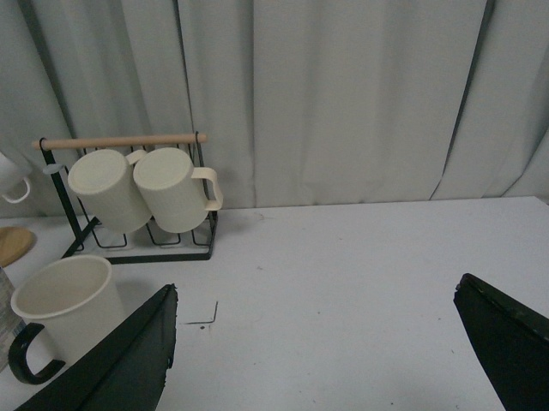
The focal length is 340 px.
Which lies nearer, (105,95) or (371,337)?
(371,337)

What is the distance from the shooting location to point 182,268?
0.498 m

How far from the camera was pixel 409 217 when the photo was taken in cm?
60.0

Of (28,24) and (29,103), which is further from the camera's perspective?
(29,103)

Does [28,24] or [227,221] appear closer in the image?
[28,24]

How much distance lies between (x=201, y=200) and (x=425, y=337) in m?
0.324

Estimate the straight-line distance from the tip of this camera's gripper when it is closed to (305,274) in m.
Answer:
0.389

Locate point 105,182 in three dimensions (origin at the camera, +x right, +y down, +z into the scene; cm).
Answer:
(-20.6, -3.3, 41.2)

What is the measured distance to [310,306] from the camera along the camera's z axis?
0.430 metres

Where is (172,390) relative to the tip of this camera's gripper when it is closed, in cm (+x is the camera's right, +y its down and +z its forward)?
(-11.0, 15.9, 23.9)

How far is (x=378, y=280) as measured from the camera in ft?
1.539

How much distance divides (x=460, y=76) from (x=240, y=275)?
434 millimetres

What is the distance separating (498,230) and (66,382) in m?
0.646

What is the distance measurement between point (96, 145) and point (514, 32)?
592 millimetres

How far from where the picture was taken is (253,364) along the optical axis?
0.362 metres

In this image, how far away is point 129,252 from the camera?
0.523 meters

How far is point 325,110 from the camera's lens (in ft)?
1.718

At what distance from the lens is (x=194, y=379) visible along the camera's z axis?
0.348 m

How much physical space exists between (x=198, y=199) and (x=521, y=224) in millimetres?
538

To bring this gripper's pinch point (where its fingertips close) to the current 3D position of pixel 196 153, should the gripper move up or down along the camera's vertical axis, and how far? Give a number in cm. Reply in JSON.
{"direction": "up", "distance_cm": 10.4}

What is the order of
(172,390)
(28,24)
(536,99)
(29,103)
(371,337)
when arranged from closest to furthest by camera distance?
1. (172,390)
2. (371,337)
3. (28,24)
4. (29,103)
5. (536,99)

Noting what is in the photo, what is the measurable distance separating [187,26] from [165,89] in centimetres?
9.3

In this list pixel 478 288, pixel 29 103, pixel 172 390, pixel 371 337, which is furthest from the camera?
pixel 29 103

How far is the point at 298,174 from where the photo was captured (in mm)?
591

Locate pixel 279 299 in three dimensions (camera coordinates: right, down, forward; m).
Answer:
(0.005, 0.116, 0.442)

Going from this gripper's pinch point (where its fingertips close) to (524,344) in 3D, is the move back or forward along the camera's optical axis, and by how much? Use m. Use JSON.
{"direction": "back", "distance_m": 0.029}

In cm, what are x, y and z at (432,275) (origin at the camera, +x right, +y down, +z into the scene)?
(22.1, 9.2, 47.6)
